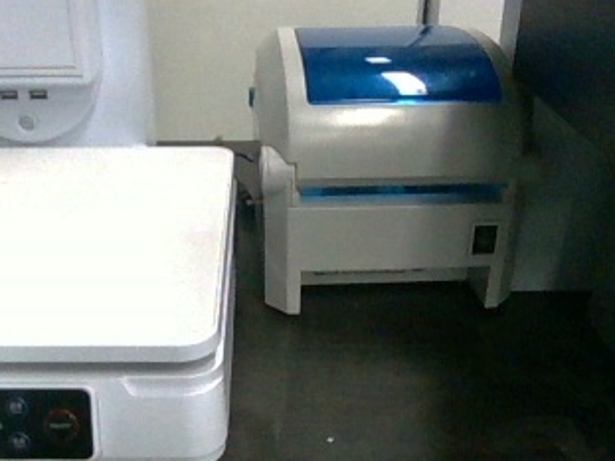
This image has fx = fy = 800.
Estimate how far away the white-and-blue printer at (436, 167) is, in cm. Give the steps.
Actual size ≈ 18.0 cm
Edges: (257, 171), (540, 166)
Apparent size = sqrt((540 - 257)^2 + (171 - 166)^2) = 283 px
Distance = focal length * actual size / apparent size = 800 * 18.0 / 283 = 50.9 cm
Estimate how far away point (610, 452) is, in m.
0.434
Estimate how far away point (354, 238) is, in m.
0.532
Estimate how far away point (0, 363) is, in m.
0.372
